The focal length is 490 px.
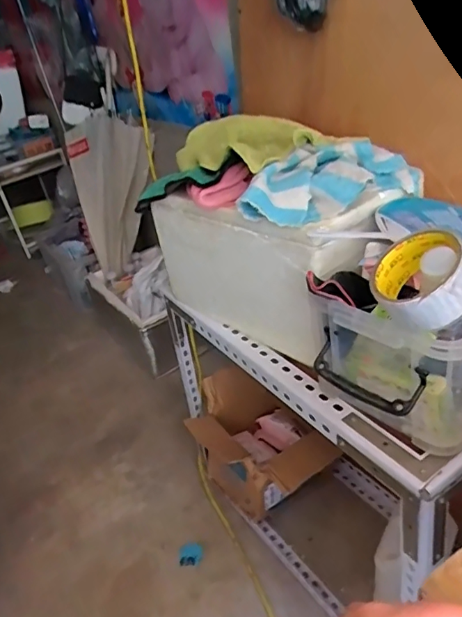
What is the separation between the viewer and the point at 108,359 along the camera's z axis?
1.66m

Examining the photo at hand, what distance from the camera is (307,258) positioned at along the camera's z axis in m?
0.56

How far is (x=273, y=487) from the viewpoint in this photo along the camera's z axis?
1013 millimetres

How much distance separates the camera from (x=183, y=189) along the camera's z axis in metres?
0.76

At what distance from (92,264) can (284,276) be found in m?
1.34

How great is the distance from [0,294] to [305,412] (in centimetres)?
202.1

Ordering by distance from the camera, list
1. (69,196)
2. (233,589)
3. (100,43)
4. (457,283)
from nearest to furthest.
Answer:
(457,283) → (233,589) → (100,43) → (69,196)

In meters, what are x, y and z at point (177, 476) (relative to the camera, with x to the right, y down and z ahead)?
(-0.128, 0.403, 1.180)

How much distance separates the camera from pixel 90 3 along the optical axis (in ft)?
4.90

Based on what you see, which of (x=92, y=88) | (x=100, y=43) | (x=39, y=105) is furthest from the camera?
(x=39, y=105)

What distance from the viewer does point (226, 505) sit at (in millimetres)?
1122

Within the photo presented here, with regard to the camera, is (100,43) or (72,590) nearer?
(72,590)

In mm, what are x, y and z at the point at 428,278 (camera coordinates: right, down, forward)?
(177, -26, 440)

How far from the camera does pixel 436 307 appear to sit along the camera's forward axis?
420 mm

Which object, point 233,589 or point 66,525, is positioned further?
point 66,525

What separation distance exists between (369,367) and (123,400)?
3.775ft

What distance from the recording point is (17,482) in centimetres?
133.0

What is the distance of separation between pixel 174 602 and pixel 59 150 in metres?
2.12

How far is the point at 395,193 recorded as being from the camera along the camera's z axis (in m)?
0.63

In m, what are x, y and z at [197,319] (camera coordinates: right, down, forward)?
(-0.057, 0.019, 0.853)

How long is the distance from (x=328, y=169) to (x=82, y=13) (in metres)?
1.32

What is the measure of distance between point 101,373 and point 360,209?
1.23 meters
